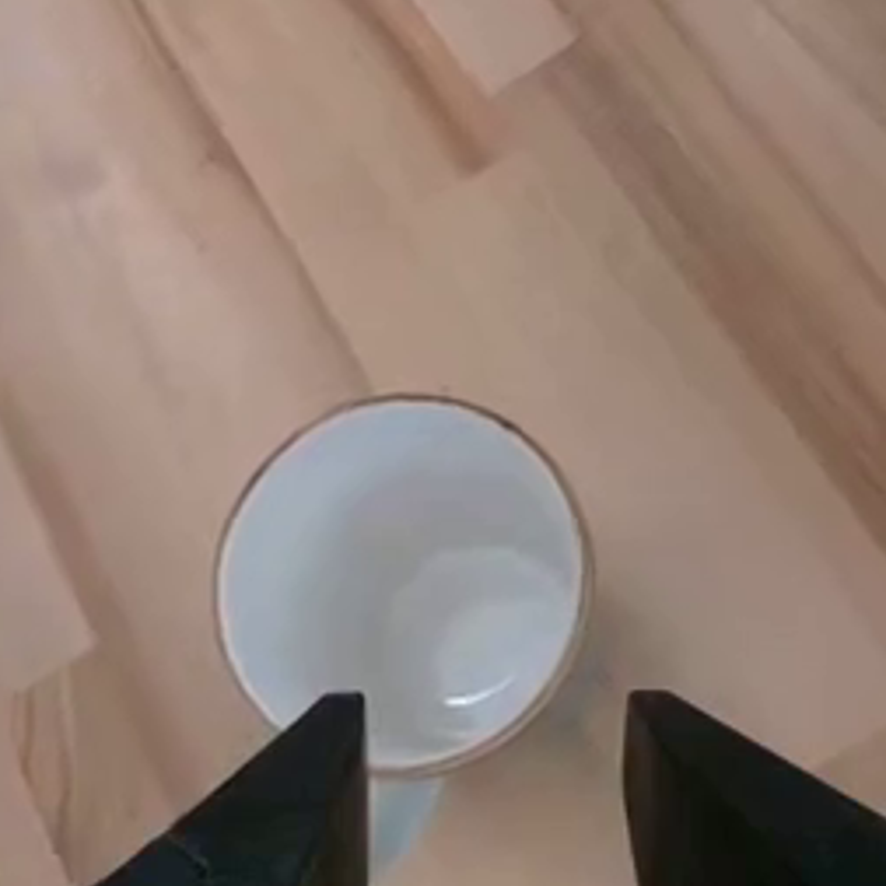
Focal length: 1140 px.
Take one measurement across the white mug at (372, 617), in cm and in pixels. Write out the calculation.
Physical size ≈ 9.2 cm
Endpoints: (270, 720), (538, 452)
Size in pixels = √((538 − 270)² + (720 − 452)²) = 379 px
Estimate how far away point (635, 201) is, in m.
0.410
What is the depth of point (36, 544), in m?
0.439
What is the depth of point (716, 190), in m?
0.403
